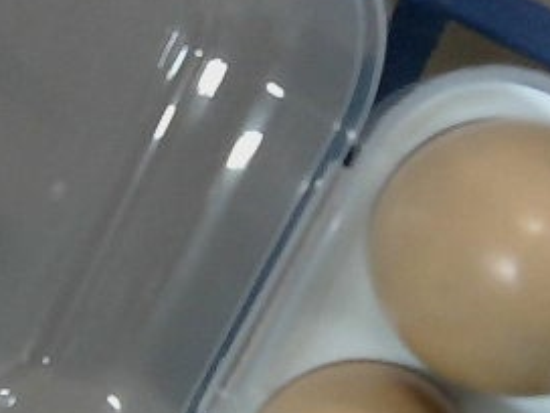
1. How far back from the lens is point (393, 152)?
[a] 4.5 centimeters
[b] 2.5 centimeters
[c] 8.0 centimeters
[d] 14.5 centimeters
[d] 14.5 centimeters
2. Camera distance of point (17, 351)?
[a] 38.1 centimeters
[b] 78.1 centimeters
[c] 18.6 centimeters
[c] 18.6 centimeters
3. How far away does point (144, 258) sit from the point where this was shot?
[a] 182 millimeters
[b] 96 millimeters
[a] 182 millimeters
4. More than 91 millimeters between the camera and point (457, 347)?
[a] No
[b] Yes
[b] Yes
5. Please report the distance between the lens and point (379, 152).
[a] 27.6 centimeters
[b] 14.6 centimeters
[b] 14.6 centimeters
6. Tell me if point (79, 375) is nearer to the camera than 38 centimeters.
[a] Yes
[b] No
[a] Yes
